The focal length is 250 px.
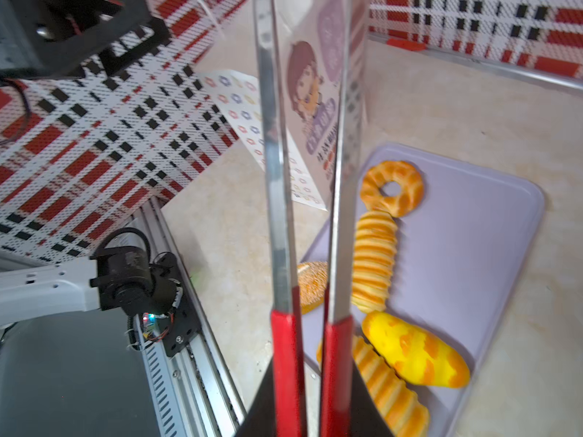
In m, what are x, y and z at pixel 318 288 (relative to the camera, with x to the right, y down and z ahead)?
(0.041, 0.093, 0.353)

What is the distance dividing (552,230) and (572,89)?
0.27 meters

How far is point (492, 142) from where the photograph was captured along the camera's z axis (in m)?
0.39

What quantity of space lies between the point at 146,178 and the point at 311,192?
0.49 meters

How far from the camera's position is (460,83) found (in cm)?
46.5

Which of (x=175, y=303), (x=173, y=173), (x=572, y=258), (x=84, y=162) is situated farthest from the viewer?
(x=173, y=173)

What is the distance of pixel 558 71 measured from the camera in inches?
16.32

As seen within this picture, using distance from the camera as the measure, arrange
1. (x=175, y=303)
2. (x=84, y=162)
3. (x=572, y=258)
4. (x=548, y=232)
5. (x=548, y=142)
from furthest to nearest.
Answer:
(x=84, y=162)
(x=175, y=303)
(x=548, y=142)
(x=548, y=232)
(x=572, y=258)

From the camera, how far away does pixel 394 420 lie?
252 millimetres

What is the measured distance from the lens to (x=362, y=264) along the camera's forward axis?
344mm

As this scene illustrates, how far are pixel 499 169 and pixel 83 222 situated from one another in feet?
2.95

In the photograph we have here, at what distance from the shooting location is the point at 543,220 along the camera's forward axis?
1.018ft

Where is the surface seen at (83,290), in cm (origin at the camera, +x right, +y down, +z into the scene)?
(-28.6, 9.3, 36.6)

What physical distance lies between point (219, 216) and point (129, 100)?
30.7 cm

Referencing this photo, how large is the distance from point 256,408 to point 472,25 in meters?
0.71

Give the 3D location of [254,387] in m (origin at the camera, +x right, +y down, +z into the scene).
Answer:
(-0.053, 0.236, 0.377)

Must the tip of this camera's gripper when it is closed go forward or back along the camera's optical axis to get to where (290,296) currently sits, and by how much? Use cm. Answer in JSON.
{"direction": "back", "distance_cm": 3.7}

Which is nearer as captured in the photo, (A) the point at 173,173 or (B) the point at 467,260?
(B) the point at 467,260

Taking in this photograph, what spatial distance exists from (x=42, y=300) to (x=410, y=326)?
47.8 cm

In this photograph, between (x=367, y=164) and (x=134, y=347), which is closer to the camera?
(x=367, y=164)

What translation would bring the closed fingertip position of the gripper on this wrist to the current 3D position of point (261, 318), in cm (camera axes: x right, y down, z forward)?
(-5.5, 10.8, 32.6)

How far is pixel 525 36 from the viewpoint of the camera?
0.42 metres

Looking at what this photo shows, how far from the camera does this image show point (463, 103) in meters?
0.44

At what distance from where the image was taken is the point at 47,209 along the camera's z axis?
59.9 cm

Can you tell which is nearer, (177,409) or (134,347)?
(177,409)

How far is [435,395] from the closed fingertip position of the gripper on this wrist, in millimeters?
290

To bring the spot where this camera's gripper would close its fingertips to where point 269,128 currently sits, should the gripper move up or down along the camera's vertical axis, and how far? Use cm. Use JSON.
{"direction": "up", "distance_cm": 6.7}
